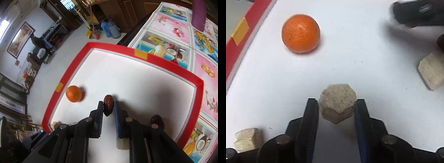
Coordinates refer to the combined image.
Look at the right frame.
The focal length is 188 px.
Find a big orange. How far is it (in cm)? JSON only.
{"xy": [301, 33], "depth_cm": 14.6}
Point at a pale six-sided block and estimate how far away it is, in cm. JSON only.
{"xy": [338, 103], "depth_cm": 12.0}
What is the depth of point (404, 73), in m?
0.162
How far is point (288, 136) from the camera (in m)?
0.078
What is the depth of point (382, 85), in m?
0.153
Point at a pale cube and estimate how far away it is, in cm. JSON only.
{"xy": [434, 71], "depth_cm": 14.1}
